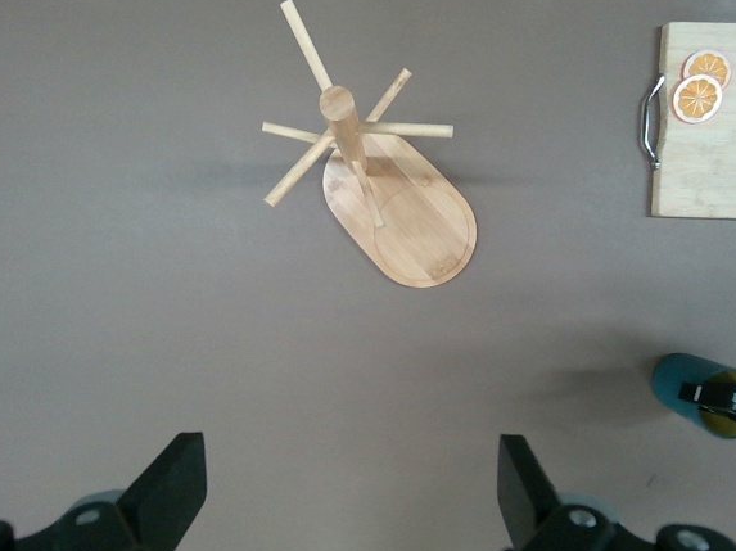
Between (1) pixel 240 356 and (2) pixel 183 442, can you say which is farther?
(1) pixel 240 356

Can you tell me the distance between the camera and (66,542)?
0.10 m

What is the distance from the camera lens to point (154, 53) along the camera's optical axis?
2.068 feet

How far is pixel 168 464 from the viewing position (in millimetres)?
131

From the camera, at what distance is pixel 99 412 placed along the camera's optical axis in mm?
662

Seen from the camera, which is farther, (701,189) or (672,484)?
(672,484)

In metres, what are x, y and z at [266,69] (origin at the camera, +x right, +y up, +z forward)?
(-0.128, 0.259, 0.628)

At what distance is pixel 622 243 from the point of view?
631 millimetres

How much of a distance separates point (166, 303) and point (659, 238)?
644mm

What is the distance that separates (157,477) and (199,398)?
0.57 metres

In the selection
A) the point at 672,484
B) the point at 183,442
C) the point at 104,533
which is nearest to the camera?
the point at 104,533

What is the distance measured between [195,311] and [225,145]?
216 millimetres

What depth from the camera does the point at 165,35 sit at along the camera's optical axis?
2.062ft

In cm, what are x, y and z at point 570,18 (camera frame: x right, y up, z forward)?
(25.5, 32.3, 61.4)

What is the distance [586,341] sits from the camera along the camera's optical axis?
0.64 m

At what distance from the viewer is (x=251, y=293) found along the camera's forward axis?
64.7cm

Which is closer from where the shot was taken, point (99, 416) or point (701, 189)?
point (701, 189)

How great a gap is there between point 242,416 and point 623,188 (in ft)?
1.89

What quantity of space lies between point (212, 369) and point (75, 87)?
39.7 centimetres

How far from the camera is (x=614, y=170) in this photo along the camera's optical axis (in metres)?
0.62

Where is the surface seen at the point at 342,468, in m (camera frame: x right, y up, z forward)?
(-0.034, -0.255, 0.660)

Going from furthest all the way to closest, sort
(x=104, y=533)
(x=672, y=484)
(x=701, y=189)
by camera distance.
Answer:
(x=672, y=484) → (x=701, y=189) → (x=104, y=533)

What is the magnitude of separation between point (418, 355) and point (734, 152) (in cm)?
47.2
